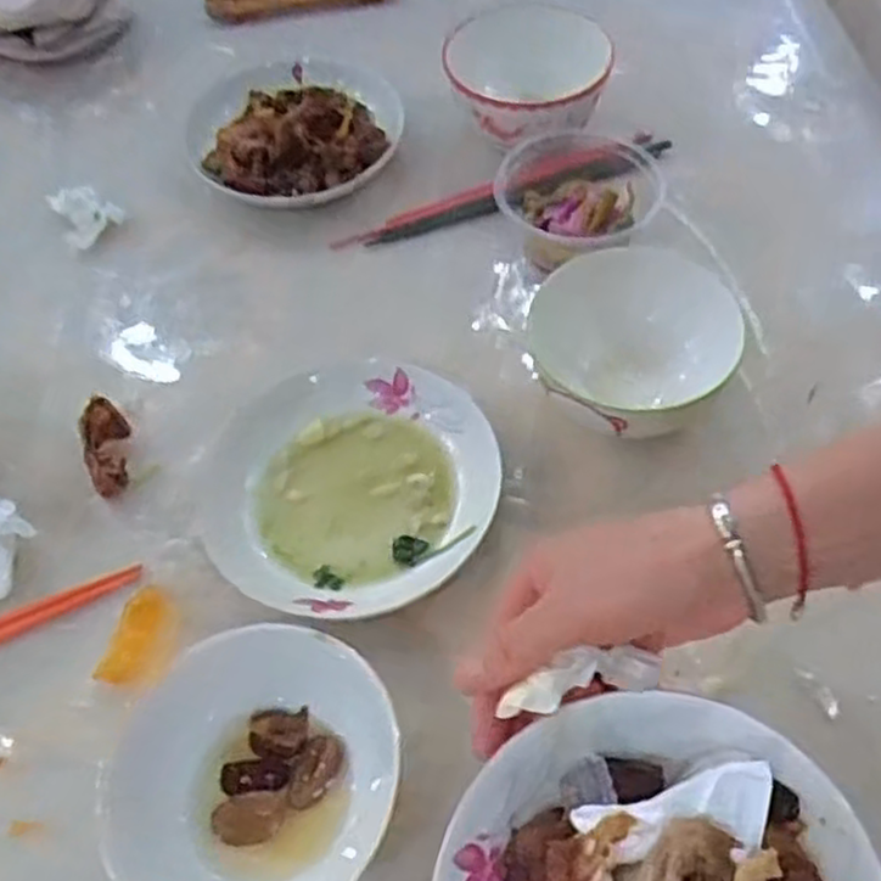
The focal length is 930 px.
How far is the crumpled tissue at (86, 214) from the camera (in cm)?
67.4
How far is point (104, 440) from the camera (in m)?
0.549
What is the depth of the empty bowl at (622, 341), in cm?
56.1
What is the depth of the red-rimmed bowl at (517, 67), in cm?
69.9
